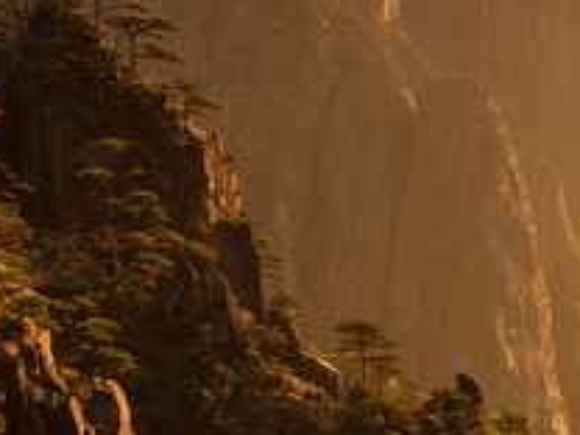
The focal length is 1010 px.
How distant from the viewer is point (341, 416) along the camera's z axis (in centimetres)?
4489

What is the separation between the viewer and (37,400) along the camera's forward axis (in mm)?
32158

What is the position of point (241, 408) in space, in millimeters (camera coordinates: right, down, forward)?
(-1767, 7781, 43577)

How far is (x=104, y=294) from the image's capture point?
42557mm

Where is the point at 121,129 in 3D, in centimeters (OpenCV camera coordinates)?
(-714, -394, 4666)

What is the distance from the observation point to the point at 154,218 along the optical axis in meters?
45.3

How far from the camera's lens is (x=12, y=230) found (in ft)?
132

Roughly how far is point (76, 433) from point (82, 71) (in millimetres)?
18844

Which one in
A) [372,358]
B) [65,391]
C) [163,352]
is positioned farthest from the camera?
[372,358]

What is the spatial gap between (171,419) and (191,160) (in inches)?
467

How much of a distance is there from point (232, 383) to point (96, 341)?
666 centimetres

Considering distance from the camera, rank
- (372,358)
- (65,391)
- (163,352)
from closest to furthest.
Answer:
1. (65,391)
2. (163,352)
3. (372,358)

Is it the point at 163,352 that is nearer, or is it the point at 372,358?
the point at 163,352

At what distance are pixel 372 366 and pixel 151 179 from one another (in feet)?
51.3

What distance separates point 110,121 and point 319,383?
51.0 feet

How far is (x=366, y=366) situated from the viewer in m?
52.6

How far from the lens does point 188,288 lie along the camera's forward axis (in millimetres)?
44003

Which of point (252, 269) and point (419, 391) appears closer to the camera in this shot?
point (252, 269)

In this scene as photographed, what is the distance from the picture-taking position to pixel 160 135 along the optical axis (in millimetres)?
47534

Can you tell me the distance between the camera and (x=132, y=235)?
140 ft

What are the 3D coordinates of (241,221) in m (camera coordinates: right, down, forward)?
(-2.13, 0.14, 50.23)

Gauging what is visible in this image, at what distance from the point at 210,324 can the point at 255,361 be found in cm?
263

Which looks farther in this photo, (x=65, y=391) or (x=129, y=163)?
(x=129, y=163)
